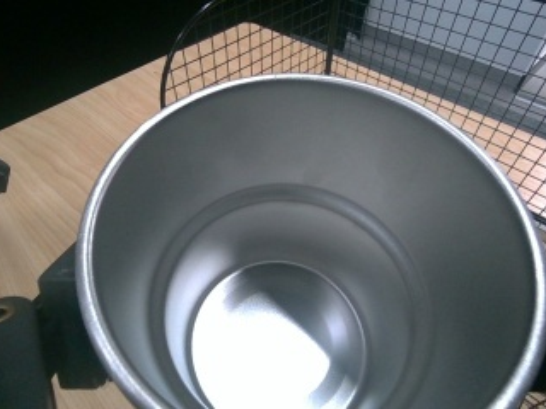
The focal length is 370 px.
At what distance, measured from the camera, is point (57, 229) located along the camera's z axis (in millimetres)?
327

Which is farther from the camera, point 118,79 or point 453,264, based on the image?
point 118,79

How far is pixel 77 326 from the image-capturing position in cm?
6.6

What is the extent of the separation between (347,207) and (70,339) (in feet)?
0.238

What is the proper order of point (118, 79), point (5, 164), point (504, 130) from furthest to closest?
point (118, 79) → point (504, 130) → point (5, 164)

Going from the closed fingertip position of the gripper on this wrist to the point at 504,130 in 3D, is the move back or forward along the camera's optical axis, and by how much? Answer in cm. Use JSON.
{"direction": "forward", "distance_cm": 31.1}

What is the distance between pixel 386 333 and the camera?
0.099 metres

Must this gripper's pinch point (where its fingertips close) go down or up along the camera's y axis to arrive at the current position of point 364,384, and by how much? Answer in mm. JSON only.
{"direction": "down", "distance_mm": 39}

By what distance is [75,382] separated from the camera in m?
0.069

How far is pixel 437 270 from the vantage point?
0.286 ft

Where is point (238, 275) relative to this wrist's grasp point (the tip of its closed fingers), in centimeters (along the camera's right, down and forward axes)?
(-1.4, 1.3, 0.2)

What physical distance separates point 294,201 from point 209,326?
0.043 meters

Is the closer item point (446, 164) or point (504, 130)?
point (446, 164)

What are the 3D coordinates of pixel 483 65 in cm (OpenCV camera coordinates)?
(83.2, -55.1, 150.1)

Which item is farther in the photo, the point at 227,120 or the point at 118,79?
the point at 118,79

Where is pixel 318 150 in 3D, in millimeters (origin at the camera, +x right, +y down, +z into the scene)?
(12, -14, 98)

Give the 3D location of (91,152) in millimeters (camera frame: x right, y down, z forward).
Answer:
(-200, -57, 397)

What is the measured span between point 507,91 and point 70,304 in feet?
5.778

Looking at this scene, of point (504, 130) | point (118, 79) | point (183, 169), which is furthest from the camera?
point (118, 79)

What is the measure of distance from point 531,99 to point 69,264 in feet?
5.849

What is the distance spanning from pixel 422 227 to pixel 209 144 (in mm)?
55

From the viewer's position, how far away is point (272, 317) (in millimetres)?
109

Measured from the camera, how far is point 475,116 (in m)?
0.441

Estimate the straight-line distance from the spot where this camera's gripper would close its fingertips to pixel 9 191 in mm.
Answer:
366

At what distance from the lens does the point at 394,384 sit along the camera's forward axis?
0.088m

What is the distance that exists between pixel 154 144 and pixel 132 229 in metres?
0.019

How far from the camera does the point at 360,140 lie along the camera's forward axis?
9.4 cm
